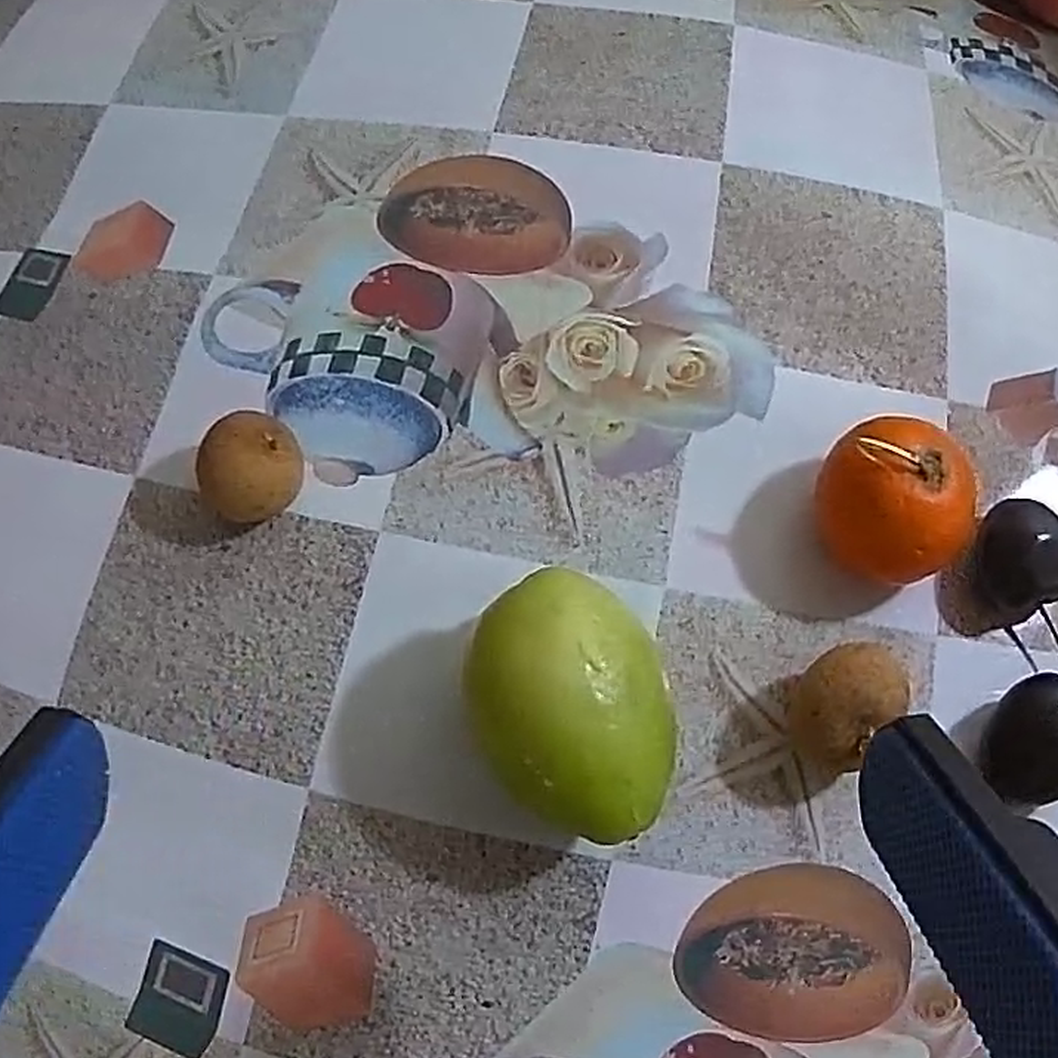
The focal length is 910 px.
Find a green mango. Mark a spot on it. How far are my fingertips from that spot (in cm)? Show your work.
Where the fingertips would meet: at (473, 685), depth ≈ 13.1 cm
Green mango: at (570, 724), depth ≈ 15.2 cm
Forward = object depth - fingertip depth = 15.2 - 13.1 = 2.1 cm
Right of the fingertips ≈ 1.7 cm
Down from the fingertips ≈ 1.3 cm
Straight-line distance = √(forward² + right² + down²) = √(2.1² + 1.7² + 1.3²) = 3.0 cm
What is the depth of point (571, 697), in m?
0.153
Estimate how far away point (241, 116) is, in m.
0.263
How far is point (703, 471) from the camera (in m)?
0.206
